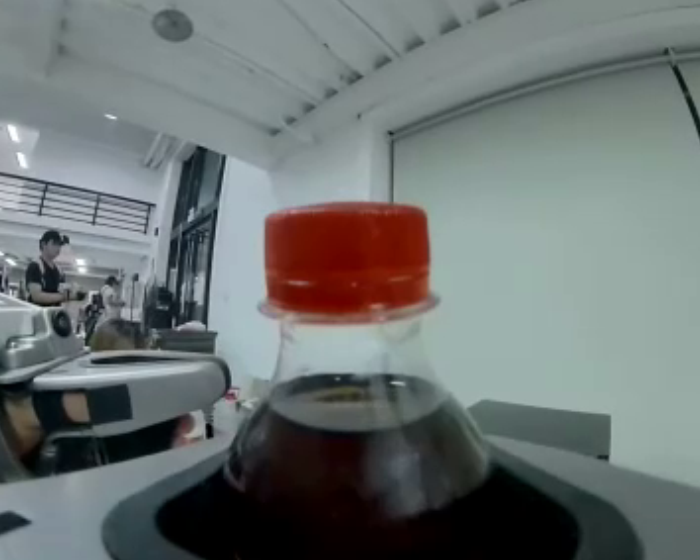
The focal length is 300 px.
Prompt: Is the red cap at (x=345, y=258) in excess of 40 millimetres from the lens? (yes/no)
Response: yes

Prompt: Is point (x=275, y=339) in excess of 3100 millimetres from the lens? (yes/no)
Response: no

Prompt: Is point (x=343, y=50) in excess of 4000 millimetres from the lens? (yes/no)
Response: no

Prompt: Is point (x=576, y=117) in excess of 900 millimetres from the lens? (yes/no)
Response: yes

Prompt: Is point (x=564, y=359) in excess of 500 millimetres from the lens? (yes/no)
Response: yes

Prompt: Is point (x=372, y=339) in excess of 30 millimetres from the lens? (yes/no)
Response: yes

